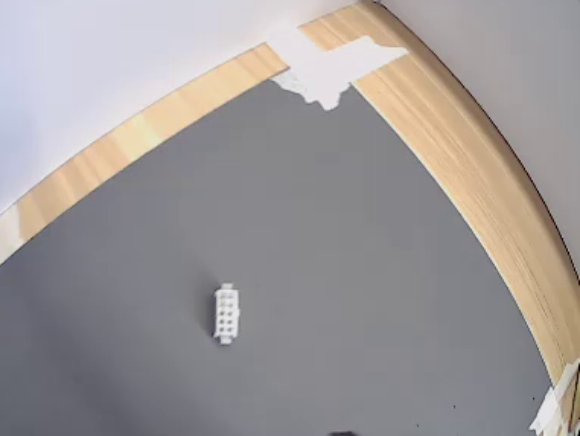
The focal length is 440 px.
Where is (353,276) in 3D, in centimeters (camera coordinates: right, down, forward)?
(3.8, 3.4, 24.9)

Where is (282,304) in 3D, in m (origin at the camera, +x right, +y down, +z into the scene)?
(-0.004, 0.047, 0.237)

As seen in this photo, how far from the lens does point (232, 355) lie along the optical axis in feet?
0.73

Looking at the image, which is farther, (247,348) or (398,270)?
(398,270)

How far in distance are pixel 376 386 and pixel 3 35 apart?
0.26 meters

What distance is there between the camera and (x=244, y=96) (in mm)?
274

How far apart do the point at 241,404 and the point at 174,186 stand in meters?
0.13

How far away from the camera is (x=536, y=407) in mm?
243

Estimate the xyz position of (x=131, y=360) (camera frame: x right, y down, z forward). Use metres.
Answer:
(-0.084, 0.078, 0.211)

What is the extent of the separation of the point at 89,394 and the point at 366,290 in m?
0.17

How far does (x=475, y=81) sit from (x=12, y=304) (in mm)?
376

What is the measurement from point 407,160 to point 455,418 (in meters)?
0.18

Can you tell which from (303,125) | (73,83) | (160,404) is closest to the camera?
(73,83)

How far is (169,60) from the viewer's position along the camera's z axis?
0.23m

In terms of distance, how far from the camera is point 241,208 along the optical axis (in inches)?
9.83

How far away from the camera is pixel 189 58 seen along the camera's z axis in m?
0.25

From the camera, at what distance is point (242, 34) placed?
0.860 feet

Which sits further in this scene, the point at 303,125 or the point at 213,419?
the point at 303,125

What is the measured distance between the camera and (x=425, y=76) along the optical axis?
1.027ft

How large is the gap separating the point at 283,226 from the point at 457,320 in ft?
0.43

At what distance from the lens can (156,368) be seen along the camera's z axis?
0.21m

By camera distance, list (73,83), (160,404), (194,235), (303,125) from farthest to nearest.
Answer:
(303,125) → (194,235) → (160,404) → (73,83)

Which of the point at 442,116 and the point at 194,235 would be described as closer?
the point at 194,235
